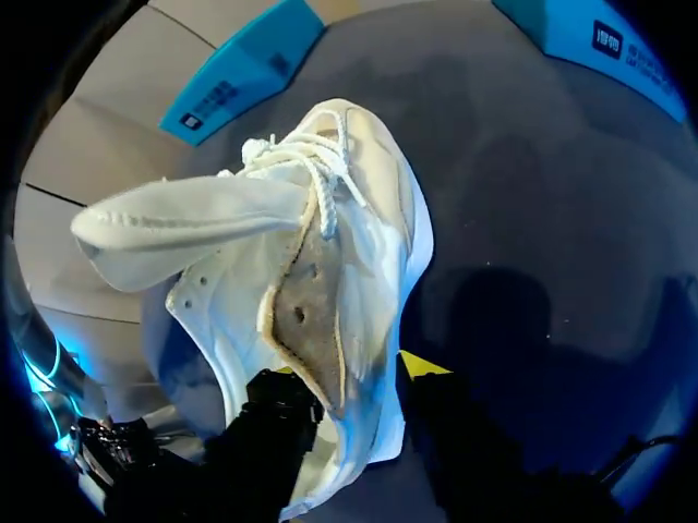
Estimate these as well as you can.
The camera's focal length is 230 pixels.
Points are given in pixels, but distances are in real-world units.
### What is the Euclidean distance between the spot at pixel (x=538, y=178) and the spot at pixel (x=394, y=239)?
13.1 cm

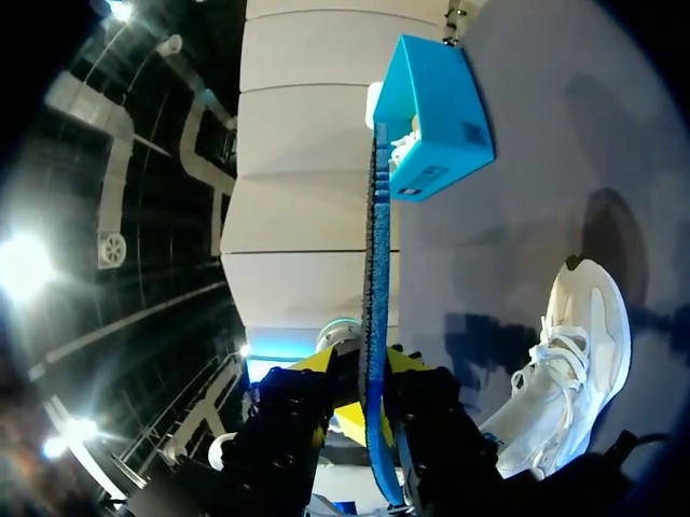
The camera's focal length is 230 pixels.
### What is the Euclidean distance between the spot at pixel (x=197, y=385) and the spot at pixel (x=279, y=191)?
672.8 cm

